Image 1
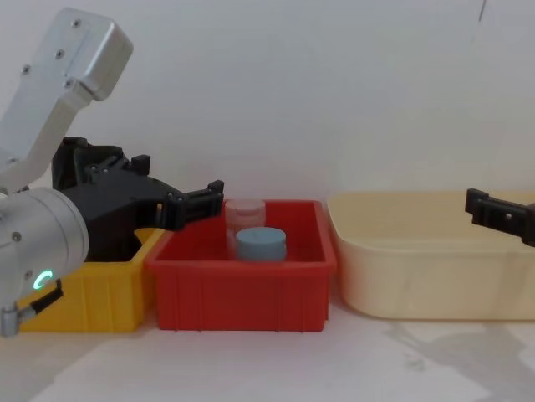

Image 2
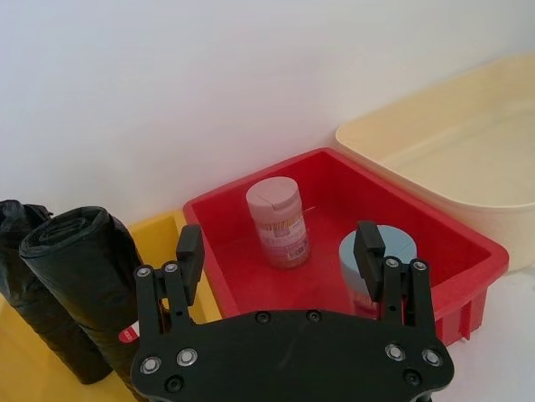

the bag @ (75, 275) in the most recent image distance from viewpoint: 0.187 m
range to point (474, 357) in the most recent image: 0.254 m
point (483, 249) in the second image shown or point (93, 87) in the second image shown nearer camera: point (483, 249) in the second image shown
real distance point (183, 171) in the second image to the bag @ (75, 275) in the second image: 0.213 m
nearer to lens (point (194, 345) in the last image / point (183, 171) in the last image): point (194, 345) in the last image
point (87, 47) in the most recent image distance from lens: 0.307 m
